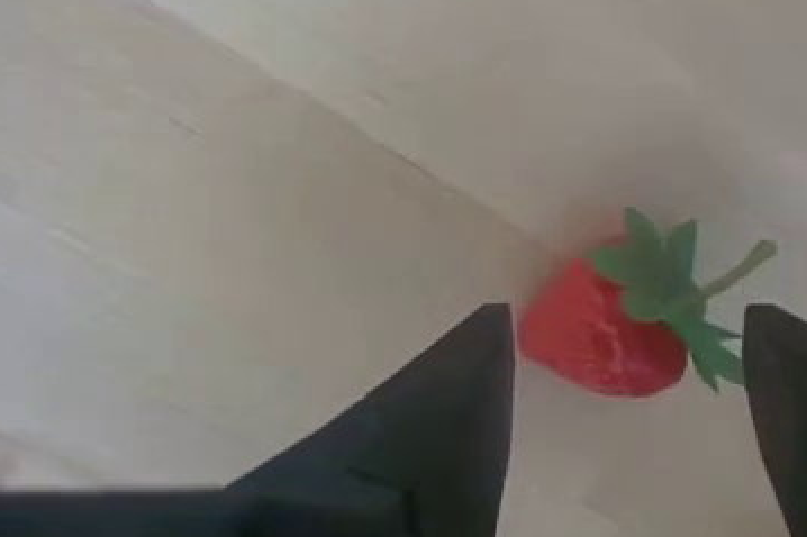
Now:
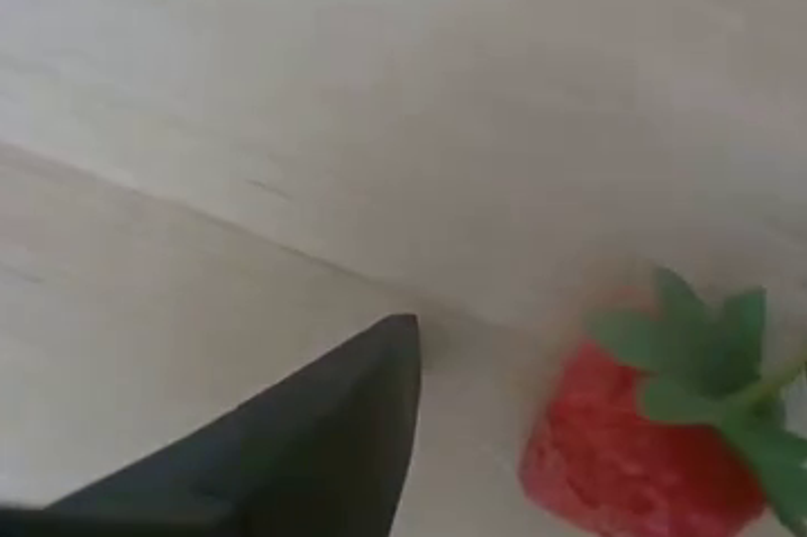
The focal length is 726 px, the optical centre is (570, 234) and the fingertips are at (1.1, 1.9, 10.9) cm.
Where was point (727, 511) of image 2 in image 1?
[667, 364]
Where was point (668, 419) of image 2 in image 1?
[638, 318]
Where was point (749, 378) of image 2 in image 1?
[687, 288]
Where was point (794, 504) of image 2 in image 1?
[710, 365]
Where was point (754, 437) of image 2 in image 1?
[687, 325]
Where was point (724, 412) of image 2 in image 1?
[671, 311]
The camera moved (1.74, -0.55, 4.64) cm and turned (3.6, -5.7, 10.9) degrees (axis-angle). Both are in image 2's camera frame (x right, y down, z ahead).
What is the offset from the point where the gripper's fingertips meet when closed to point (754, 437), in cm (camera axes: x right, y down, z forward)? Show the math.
Same point in image 1: (687, 325)
Lens distortion: small
Corrected for the turn = (687, 325) rotated by (-3.6, 5.7, -10.9) degrees = (784, 342)
Disparity in y = 342 - 437 = -95 px
Pixels from centre = 342 - 234 = 108 px
Depth = (focal length * move down - pixels from centre * move ahead) / disparity = (726 * (-0.55) - 108 * 4.64) / (-95) = (-399.3 - 501.12) / (-95) = -900.42 / (-95) = 9.5 cm
Right of the camera = (x - centre x) * depth / focal length = (754 - 570) * 9.5 / 726 = 2.4 cm
Down from the camera = (y - centre y) * depth / focal length = (437 - 234) * 9.5 / 726 = 2.7 cm
From the fingertips = (right, down, depth) - fingertips = (2.4, 2.7, 9.5) - (1.1, 1.9, 10.9) = (1.3, 0.8, -1.4) cm
Between the fingers? yes
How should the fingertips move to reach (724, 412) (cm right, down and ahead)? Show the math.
Same point in image 1: (671, 311)
Lens distortion: small
Corrected for the turn = (671, 311) rotated by (-3.6, 5.7, -10.9) degrees = (764, 331)
Disparity in y = 331 - 412 = -81 px
Pixels from centre = 331 - 234 = 97 px
Depth = (focal length * move down - pixels from centre * move ahead) / disparity = (726 * (-0.55) - 97 * 4.64) / (-81) = (-399.3 - 450.08) / (-81) = -849.38 / (-81) = 10.5 cm
Right of the camera = (x - centre x) * depth / focal length = (724 - 570) * 10.5 / 726 = 2.2 cm
Down from the camera = (y - centre y) * depth / focal length = (412 - 234) * 10.5 / 726 = 2.6 cm
From the fingertips = (right, down, depth) - fingertips = (2.2, 2.6, 10.5) - (1.1, 1.9, 10.9) = (1.1, 0.7, -0.4) cm
Between the fingers? yes
